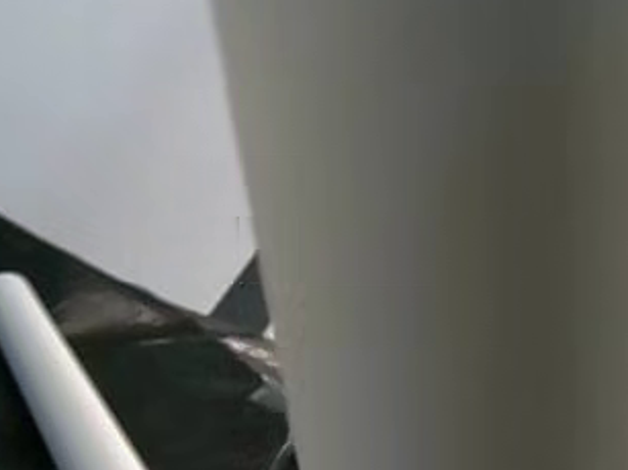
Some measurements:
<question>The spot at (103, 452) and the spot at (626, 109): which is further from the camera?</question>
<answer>the spot at (103, 452)</answer>
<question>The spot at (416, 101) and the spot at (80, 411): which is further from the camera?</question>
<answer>the spot at (80, 411)</answer>
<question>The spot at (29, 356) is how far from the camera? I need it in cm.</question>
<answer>37.1 cm</answer>
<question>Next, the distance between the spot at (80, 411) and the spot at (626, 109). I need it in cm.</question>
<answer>32.6 cm</answer>
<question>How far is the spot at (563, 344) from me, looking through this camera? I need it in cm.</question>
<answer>5.1 cm</answer>
